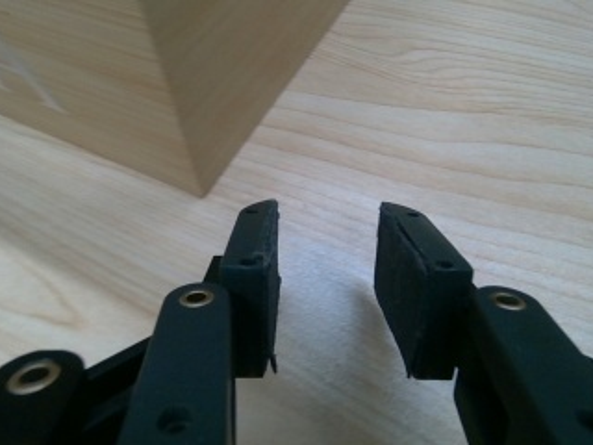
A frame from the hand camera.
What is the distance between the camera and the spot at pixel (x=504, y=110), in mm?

Around 156 mm

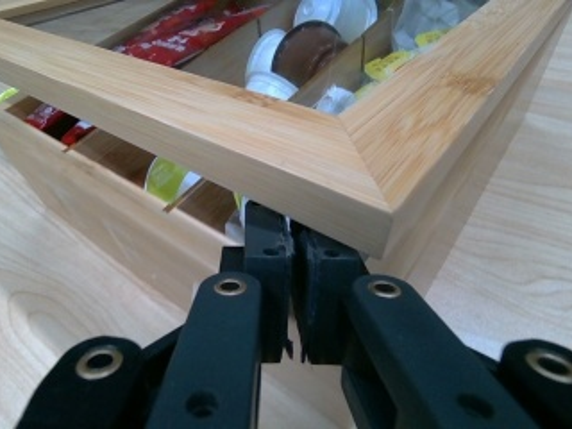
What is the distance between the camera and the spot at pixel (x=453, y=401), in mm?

Around 49 mm

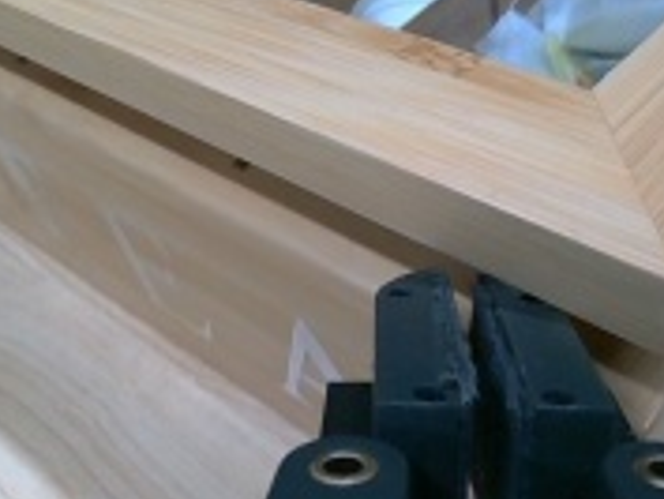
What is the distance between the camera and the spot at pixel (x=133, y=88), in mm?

Around 128 mm

